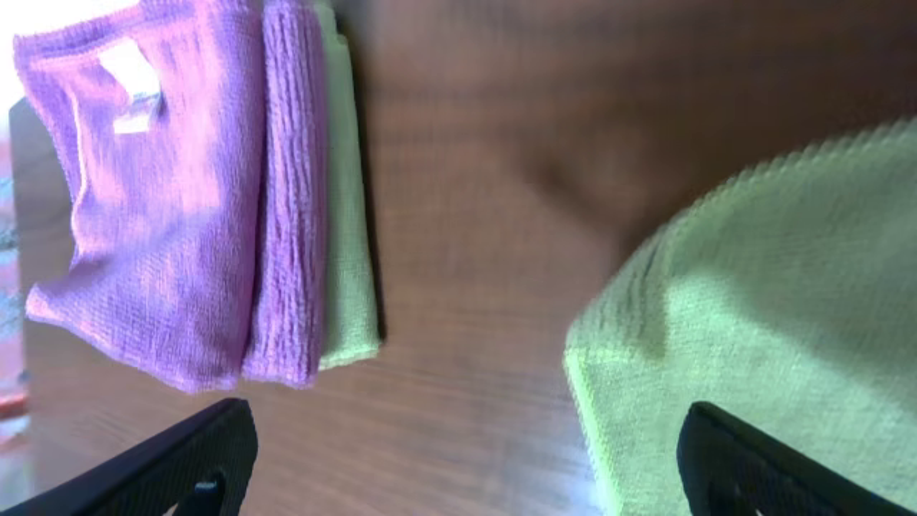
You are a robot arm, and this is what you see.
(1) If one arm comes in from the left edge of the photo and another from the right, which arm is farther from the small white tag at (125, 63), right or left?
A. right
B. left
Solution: A
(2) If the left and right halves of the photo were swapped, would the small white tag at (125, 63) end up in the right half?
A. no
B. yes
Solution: B
